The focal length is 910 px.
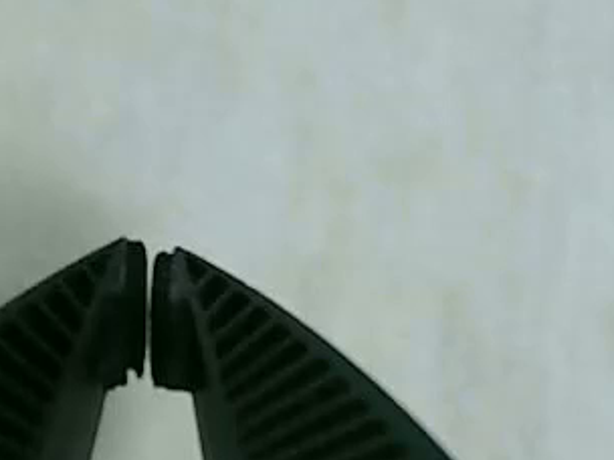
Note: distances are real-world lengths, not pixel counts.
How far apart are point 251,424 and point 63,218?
0.194ft

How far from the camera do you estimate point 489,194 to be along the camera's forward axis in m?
0.15

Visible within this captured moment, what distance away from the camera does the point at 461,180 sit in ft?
0.51

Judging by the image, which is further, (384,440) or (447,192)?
(447,192)

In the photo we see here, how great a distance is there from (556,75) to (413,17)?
0.082ft

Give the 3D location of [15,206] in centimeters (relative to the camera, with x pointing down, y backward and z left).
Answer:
(-0.3, -13.9, 4.5)

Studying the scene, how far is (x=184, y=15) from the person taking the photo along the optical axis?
0.14 m

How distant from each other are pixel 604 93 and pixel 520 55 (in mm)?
15

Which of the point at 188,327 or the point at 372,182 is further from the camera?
the point at 372,182

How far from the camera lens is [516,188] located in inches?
6.00

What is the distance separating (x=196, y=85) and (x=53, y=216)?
1.22 inches

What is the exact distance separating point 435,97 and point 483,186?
1.6cm

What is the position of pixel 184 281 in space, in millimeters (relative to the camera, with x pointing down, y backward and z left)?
(7, -119, 16)

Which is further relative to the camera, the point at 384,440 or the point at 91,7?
the point at 91,7

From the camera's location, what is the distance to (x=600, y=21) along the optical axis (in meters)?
0.16

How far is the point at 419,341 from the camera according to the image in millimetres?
154

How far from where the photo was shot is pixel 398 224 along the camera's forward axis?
0.15 meters

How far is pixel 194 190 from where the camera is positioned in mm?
145

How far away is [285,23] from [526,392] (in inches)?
2.80

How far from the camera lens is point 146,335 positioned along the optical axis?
127mm

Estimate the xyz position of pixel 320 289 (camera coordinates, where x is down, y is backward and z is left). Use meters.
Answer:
(0.009, -0.147, -0.002)
